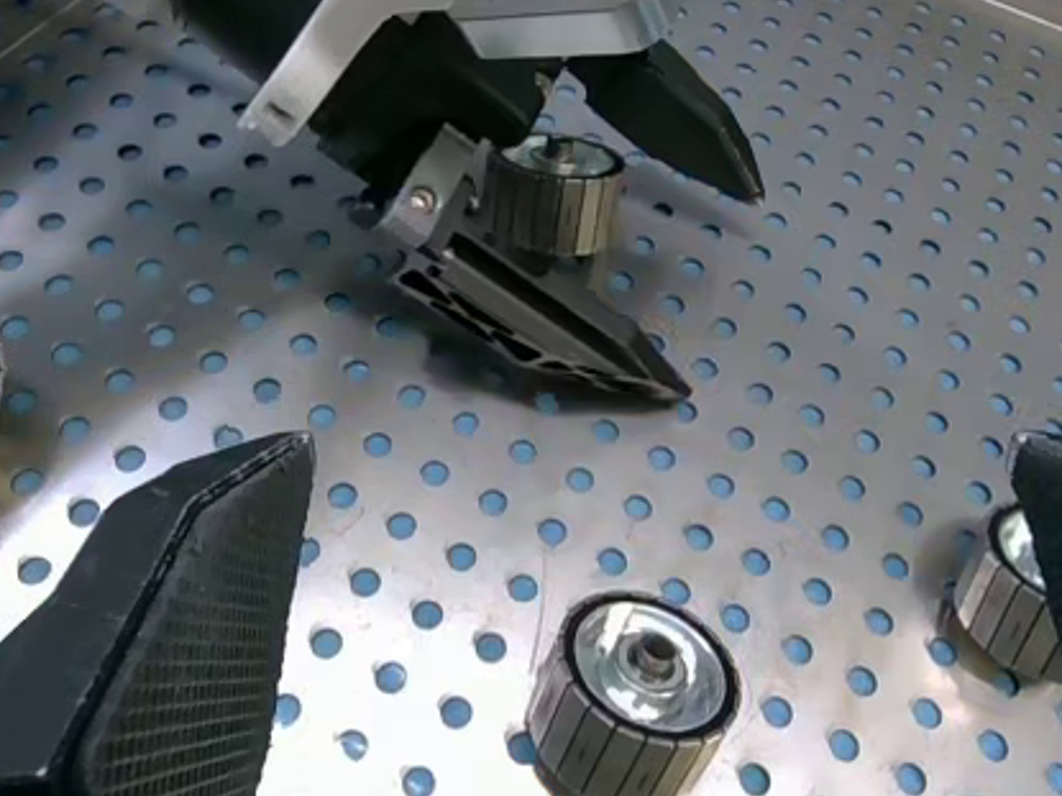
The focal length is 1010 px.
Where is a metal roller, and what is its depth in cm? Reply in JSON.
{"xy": [633, 712], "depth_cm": 18.6}
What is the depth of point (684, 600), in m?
0.231
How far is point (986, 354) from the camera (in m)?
0.285
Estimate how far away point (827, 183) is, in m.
0.316
